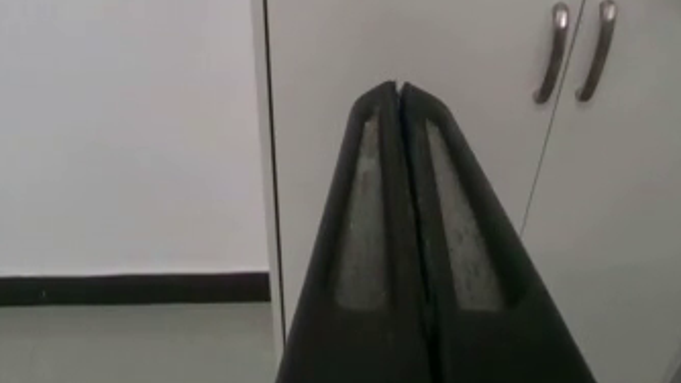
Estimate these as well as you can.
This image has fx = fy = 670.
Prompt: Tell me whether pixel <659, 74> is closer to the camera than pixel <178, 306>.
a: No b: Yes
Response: b: Yes

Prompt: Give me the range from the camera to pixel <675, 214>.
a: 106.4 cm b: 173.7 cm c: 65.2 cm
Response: c: 65.2 cm

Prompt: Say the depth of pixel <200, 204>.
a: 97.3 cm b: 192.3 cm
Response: a: 97.3 cm

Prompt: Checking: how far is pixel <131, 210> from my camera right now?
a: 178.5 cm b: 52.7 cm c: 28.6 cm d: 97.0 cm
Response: d: 97.0 cm

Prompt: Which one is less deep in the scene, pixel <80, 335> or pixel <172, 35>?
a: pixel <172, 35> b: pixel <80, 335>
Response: a: pixel <172, 35>

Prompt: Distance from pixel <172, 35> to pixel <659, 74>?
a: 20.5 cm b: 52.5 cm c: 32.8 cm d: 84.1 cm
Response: b: 52.5 cm

